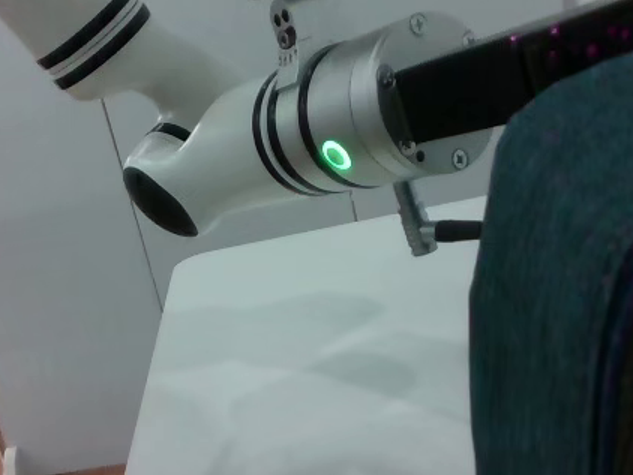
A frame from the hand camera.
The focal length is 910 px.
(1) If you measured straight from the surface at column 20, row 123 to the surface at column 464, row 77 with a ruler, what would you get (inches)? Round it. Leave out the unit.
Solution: 58
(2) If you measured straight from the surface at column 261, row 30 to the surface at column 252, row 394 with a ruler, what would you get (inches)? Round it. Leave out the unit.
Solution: 37
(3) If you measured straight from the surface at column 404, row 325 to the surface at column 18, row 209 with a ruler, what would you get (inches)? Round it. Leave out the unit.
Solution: 53
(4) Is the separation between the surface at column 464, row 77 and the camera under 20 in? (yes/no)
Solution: Yes
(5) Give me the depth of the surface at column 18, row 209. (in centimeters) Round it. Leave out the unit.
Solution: 173
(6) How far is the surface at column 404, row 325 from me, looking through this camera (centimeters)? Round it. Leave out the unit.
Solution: 55
